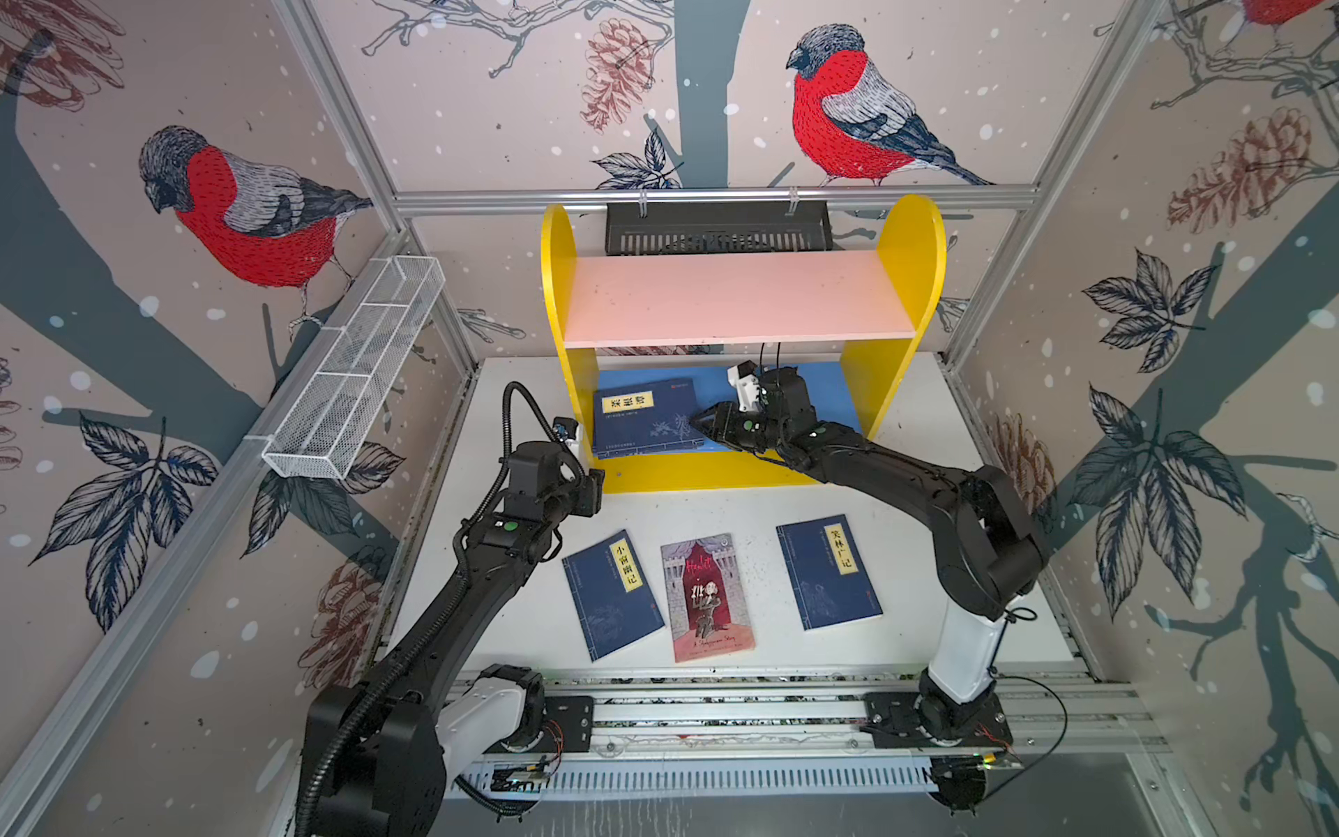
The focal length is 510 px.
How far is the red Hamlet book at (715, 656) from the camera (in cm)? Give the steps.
Actual span: about 13.3 cm
Endpoints: (674, 662), (756, 649)
Span in pixels = sqrt((756 - 674)^2 + (662 - 649)^2) = 83 px
Distance from the camera = focal length * actual span / span in pixels = 510 * 13.3 / 83 = 81.7 cm
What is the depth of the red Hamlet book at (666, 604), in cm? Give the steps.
Actual span: about 19.4 cm
Endpoints: (659, 545), (674, 662)
Span in pixels = sqrt((674 - 659)^2 + (662 - 545)^2) = 118 px
Distance from the camera = focal length * actual span / span in pixels = 510 * 19.4 / 118 = 83.8 cm
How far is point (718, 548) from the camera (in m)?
0.909
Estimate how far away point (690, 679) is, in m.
0.808
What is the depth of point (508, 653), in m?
0.815
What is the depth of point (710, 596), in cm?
86.0
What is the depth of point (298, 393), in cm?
69.0
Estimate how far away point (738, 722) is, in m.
0.758
